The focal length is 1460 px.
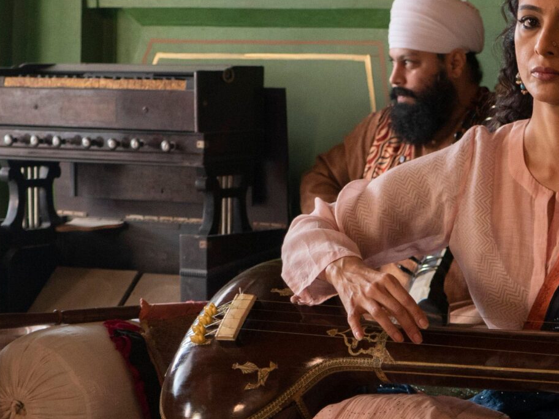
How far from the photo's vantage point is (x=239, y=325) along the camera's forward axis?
289 cm

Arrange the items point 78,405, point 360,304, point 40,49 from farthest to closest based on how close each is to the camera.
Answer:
point 40,49
point 78,405
point 360,304

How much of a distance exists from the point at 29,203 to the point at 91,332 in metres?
2.00

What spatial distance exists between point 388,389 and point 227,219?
2.11 metres

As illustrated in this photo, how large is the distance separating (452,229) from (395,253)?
0.51ft

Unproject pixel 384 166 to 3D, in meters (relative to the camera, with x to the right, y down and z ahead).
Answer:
(0.33, -0.14, 4.61)

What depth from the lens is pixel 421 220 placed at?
2.98 m

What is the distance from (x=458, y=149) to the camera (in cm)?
299

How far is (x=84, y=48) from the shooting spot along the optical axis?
5.79m

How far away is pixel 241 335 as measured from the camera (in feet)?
9.50

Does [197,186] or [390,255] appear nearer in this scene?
[390,255]

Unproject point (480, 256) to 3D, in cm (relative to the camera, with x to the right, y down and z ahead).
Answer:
(40, 9, 288)

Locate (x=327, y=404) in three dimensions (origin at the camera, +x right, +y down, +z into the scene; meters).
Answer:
(0.09, 0.38, 2.85)

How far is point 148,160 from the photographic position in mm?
4968

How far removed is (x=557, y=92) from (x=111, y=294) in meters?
2.94

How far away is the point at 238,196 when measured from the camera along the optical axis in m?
5.08

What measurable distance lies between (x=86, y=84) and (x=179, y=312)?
1660 mm

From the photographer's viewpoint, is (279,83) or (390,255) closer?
(390,255)

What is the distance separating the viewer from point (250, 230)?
5.10 m

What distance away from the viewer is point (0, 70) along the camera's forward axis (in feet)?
17.2

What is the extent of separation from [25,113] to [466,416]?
9.40ft

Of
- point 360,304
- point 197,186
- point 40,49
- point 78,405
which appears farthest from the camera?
point 40,49

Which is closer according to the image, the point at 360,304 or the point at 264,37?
the point at 360,304
